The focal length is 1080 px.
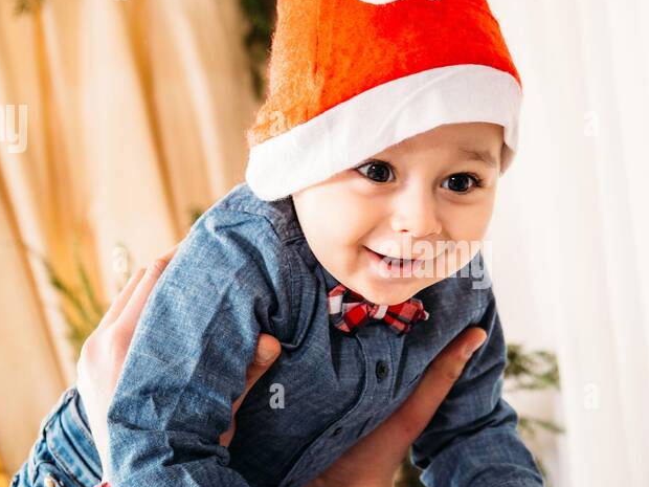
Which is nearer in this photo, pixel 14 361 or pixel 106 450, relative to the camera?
pixel 106 450

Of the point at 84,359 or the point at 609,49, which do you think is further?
the point at 609,49

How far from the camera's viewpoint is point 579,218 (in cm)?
136

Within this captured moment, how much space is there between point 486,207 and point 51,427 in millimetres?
383

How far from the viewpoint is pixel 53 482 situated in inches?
33.3

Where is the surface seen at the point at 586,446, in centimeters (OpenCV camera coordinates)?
(33, 26, 135)

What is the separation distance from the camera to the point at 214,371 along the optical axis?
0.73m

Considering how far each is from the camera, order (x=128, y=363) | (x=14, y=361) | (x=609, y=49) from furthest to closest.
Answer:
(x=14, y=361) → (x=609, y=49) → (x=128, y=363)

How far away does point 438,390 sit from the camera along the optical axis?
0.84 metres

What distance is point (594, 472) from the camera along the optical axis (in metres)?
1.34

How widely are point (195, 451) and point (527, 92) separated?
33.0 inches

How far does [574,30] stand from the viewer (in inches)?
52.9

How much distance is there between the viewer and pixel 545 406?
64.2 inches

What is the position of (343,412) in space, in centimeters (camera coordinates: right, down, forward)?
(1, 13, 81)

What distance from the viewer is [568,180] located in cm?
138

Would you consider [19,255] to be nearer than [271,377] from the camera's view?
No

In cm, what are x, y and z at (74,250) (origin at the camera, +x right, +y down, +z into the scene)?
(-39, 1, 176)

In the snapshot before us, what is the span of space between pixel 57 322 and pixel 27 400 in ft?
0.44

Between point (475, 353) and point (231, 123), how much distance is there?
102 centimetres

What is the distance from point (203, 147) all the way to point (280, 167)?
40.5 inches

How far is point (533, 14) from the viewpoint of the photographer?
4.67 ft

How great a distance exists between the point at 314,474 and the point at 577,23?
0.75m

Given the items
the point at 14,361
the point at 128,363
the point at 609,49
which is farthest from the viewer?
the point at 14,361
